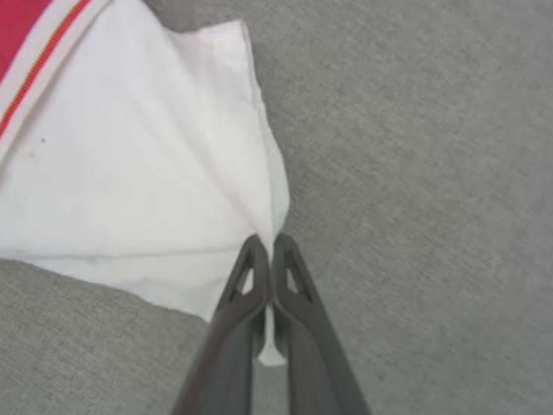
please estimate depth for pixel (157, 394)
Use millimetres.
Approx. 145 millimetres
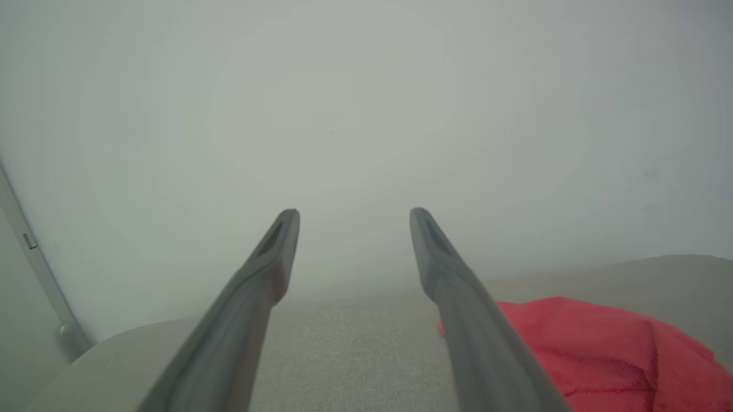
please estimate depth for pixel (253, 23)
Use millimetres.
Approx. 477 millimetres
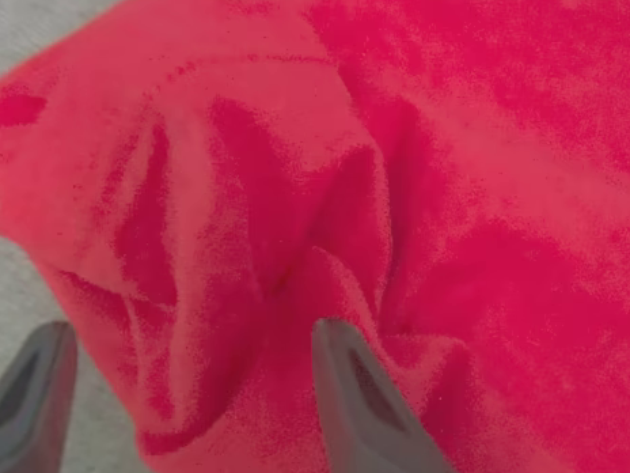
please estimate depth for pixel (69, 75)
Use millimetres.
Approx. 125 millimetres
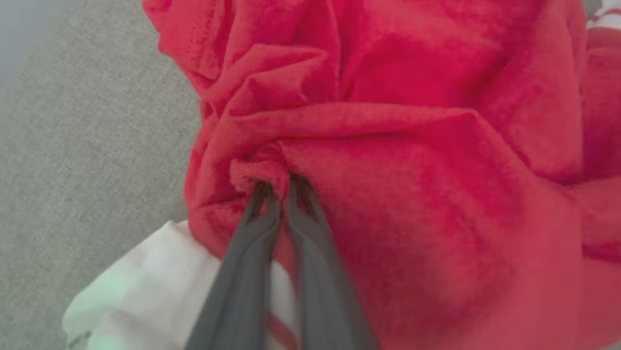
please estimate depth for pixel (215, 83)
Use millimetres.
Approx. 127 millimetres
